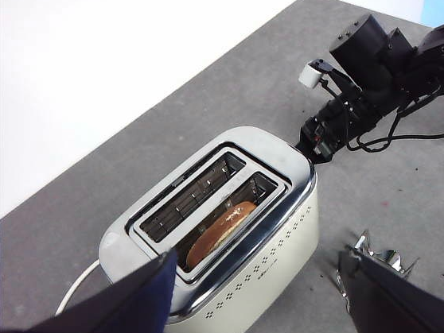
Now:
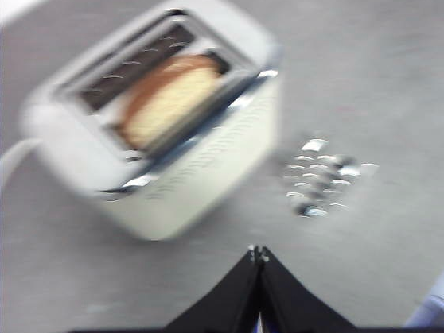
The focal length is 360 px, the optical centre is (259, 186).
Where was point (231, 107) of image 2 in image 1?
[278, 222]
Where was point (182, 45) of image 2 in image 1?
[233, 171]
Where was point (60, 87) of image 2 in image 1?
[132, 220]
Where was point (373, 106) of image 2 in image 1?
[413, 198]
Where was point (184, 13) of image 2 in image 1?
[232, 144]
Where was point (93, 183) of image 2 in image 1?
hidden
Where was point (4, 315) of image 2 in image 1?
out of view
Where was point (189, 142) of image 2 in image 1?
[244, 259]
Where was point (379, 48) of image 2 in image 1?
[409, 143]
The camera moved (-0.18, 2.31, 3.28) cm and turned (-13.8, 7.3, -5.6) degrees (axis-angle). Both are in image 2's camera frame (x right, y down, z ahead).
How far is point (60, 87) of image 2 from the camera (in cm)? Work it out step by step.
Same point in image 1: (132, 220)
Lens distortion: small
Corrected for the turn = (132, 220) rotated by (13.8, -7.3, 5.6) degrees = (77, 116)
Shift in y = 116 − 87 = 29 px
Pixels from centre = 116 − 186 = -70 px
Depth = (focal length × move down − pixels from centre × move ahead) ÷ shift = (360 × 2.31 − (-70) × 3.28) ÷ 29 = (831.6 − (-229.6)) ÷ 29 = 1061.2 ÷ 29 = 36.6 cm
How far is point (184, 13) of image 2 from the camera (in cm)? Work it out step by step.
Same point in image 1: (232, 144)
Lens distortion: small
Corrected for the turn = (232, 144) rotated by (13.8, -7.3, 5.6) degrees = (191, 45)
Shift in y = 45 − 13 = 32 px
Pixels from centre = 45 − 186 = -141 px
Depth = (focal length × move down − pixels from centre × move ahead) ÷ shift = (360 × 2.31 − (-141) × 3.28) ÷ 32 = (831.6 − (-462.48)) ÷ 32 = 1294.08 ÷ 32 = 40.4 cm
